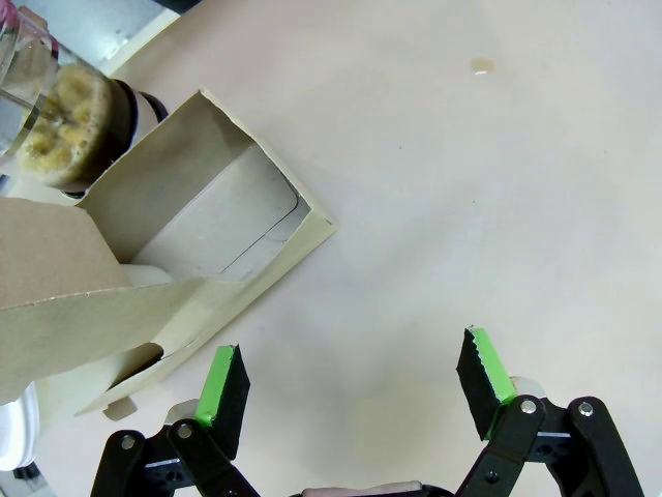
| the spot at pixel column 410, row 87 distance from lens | 24 cm. |
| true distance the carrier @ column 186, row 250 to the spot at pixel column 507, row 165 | 23 cm. |
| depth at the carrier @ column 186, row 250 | 26 cm. |
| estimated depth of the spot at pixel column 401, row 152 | 24 cm. |
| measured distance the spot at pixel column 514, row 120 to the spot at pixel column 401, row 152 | 9 cm. |
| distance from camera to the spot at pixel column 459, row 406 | 22 cm. |
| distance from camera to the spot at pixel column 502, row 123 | 23 cm. |
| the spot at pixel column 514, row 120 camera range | 23 cm. |
